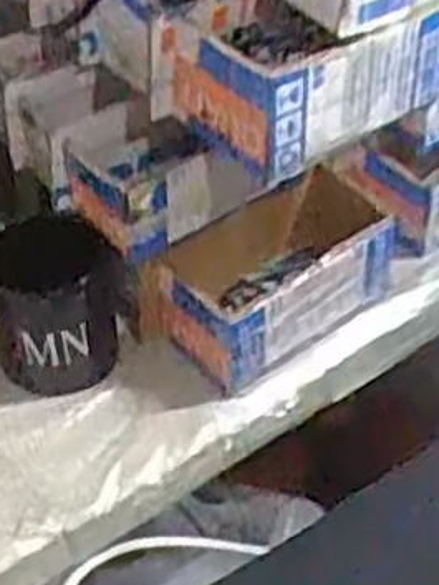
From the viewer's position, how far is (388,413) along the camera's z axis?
1122 mm

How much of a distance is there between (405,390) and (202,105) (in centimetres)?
51.6

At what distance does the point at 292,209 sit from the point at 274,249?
0.034 metres

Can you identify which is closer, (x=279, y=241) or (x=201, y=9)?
(x=201, y=9)

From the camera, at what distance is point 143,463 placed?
756 mm

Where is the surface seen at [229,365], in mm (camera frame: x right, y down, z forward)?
(7, 50, 767)

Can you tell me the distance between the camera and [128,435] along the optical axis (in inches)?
30.32

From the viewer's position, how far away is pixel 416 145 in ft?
2.744

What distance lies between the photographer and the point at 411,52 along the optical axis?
2.299 feet

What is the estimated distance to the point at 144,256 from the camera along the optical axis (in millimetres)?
772

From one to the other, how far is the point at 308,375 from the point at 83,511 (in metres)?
0.188

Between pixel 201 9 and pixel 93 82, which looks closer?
pixel 201 9

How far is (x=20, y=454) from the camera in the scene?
0.766 m

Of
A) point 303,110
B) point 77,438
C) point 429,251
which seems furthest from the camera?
point 429,251

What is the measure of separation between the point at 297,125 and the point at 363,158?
0.586 feet

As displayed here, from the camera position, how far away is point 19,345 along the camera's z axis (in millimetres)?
766

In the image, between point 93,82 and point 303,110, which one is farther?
point 93,82

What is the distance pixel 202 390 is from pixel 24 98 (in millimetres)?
244

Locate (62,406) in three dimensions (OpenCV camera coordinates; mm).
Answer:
(-110, 80, 792)

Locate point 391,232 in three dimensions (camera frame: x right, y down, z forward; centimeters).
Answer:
(12.5, -4.3, 80.1)

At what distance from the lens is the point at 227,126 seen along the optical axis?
70.4cm

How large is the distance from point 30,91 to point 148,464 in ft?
0.907

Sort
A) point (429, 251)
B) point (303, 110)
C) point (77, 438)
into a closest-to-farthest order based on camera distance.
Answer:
point (303, 110) → point (77, 438) → point (429, 251)
